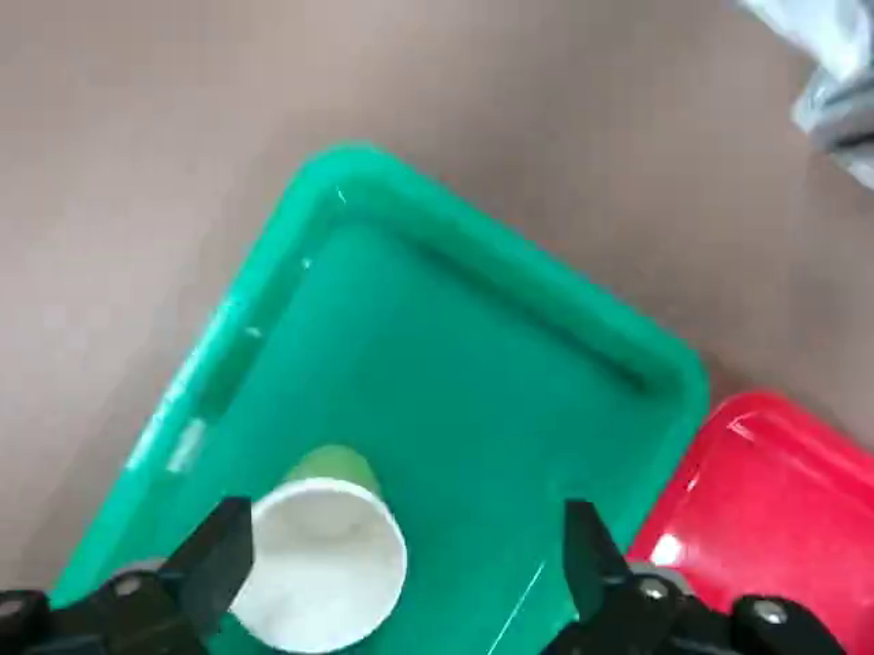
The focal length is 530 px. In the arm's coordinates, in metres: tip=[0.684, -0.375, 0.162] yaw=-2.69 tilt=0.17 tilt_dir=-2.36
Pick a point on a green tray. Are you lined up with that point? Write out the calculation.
Green tray: at (389, 324)
Going straight down, the gripper lands at: (387, 401)
Error right in the image ≈ 0.002 m
Error up in the image ≈ 0.046 m
Image right, in the arm's axes = (cos(yaw), sin(yaw)) = (cos(-2.69), sin(-2.69)) = (-0.900, -0.436)
Image up, in the arm's axes = (-sin(yaw), cos(yaw)) = (0.436, -0.900)
Move = error right × image right + error up × image up = 0.002 × (-0.900, -0.436) + 0.046 × (0.436, -0.900) = (0.018, -0.042) m
New position = tip + move = (0.684, -0.375) + (0.018, -0.042) = (0.702, -0.417) m
Length of the move = √(0.018² + (-0.042)²) = 0.046 m
Lined up (within 0.02 m)? 0.046 ≥ 0.02, so no
